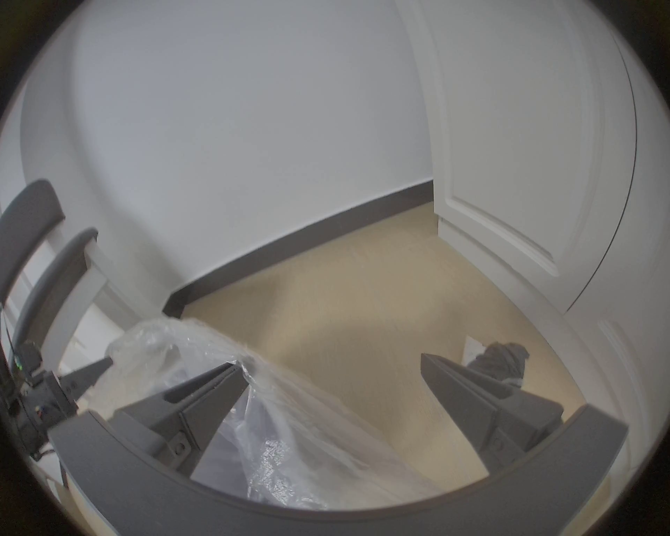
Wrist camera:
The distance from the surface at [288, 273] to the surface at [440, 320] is 48.4 cm.
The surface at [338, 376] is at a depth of 32.1 cm.
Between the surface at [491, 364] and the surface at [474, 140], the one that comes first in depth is the surface at [491, 364].
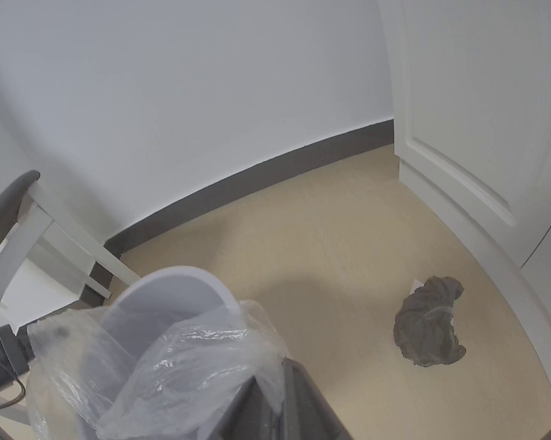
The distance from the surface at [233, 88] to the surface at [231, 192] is 33.1 cm.
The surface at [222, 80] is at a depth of 52.4 cm.
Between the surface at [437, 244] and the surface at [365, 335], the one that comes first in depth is the surface at [365, 335].
